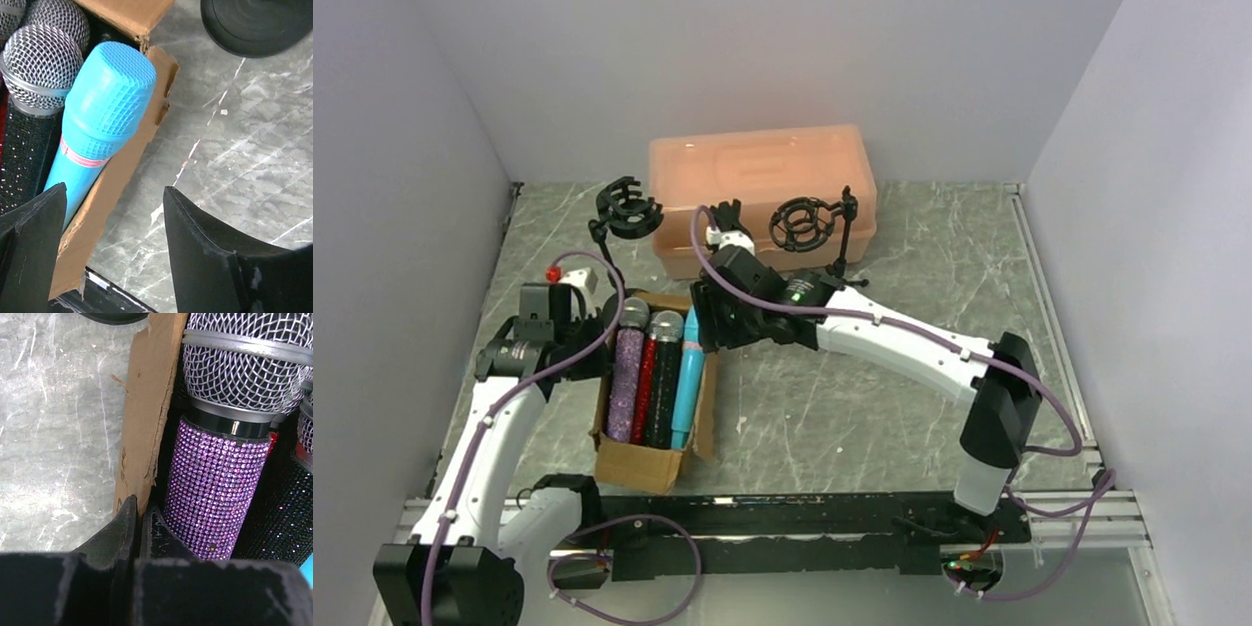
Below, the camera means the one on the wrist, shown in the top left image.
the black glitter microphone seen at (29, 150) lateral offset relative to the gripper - Left 2.5 inches
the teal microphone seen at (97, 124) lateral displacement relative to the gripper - Left 0.4 inches
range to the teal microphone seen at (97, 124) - 6.2 inches
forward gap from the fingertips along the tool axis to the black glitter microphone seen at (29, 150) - 2.1 inches
